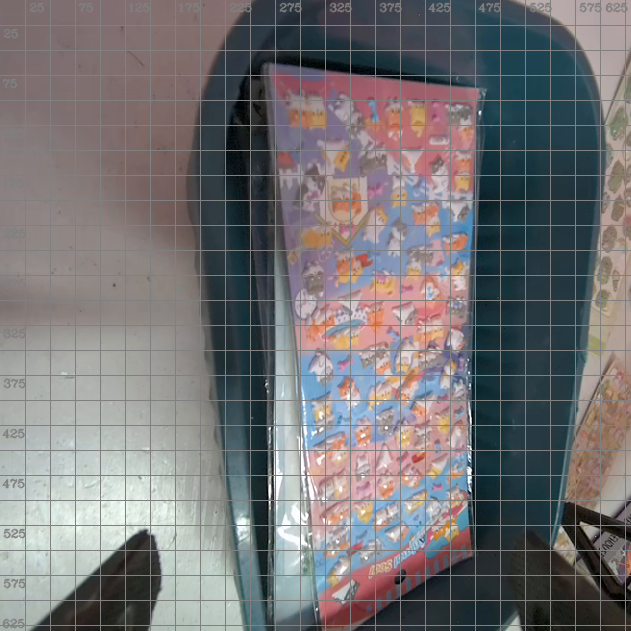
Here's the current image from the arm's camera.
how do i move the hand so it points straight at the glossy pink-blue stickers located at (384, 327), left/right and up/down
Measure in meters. right: 0.022 and up: 0.013
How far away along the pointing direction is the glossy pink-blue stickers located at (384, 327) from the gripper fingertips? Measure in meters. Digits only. 0.089
